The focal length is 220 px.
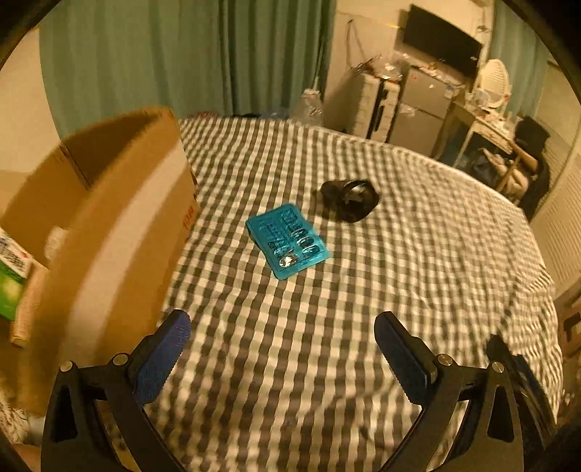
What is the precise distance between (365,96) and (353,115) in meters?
0.205

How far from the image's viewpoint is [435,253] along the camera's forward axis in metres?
0.275

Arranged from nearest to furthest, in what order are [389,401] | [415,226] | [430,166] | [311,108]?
[389,401]
[415,226]
[430,166]
[311,108]

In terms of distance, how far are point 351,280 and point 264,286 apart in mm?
100

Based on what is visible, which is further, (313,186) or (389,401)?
(313,186)

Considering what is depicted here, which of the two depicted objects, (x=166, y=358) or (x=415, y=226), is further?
(x=415, y=226)

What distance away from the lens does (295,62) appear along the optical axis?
1.384 metres

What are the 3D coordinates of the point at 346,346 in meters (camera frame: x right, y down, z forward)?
(0.067, 0.101, 0.206)

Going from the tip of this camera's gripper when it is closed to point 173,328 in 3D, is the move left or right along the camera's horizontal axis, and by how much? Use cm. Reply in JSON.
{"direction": "left", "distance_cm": 4.6}

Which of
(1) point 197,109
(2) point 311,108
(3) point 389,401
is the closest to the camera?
(3) point 389,401

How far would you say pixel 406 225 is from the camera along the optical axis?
29.9 cm

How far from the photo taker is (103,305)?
11.4 centimetres

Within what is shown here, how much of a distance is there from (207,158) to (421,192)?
0.388 meters

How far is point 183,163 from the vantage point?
8.56 inches

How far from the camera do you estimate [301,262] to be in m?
0.259

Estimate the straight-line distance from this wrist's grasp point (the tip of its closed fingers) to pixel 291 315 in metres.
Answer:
0.102

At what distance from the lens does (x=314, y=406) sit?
171 millimetres

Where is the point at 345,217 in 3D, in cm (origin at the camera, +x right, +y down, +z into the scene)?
(8.9, -4.3, 29.9)

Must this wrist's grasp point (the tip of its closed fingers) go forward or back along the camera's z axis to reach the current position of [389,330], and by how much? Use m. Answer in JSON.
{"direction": "back", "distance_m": 0.044}

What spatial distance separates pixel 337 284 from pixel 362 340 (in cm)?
6.9

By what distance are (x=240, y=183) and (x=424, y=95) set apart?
5.278 ft

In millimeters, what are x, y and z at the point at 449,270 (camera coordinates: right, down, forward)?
(247, 33, 261)

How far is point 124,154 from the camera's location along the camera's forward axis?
124 mm

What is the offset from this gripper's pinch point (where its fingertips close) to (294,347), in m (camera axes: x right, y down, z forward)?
(0.013, 0.064, 0.077)

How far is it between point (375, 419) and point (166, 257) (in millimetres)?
270

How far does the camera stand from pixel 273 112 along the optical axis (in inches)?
58.92

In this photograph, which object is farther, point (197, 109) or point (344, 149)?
point (197, 109)
